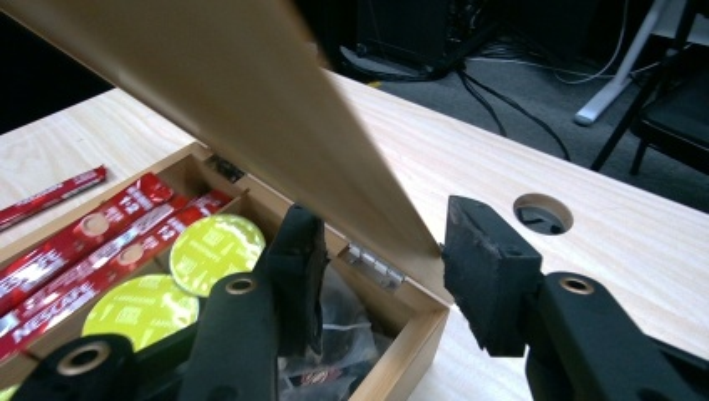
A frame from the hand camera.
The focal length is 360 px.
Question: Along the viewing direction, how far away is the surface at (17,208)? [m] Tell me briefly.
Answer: The camera sees the surface at (17,208) at a depth of 0.342 metres.

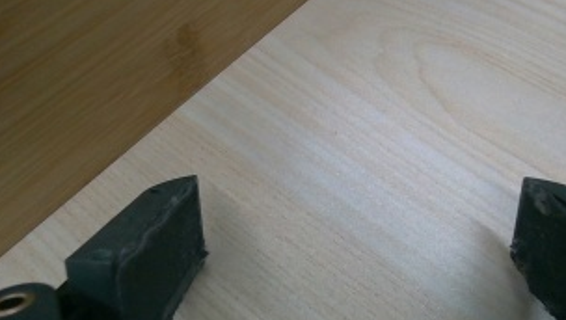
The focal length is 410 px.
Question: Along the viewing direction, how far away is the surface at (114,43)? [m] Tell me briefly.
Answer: The camera sees the surface at (114,43) at a depth of 0.101 metres.

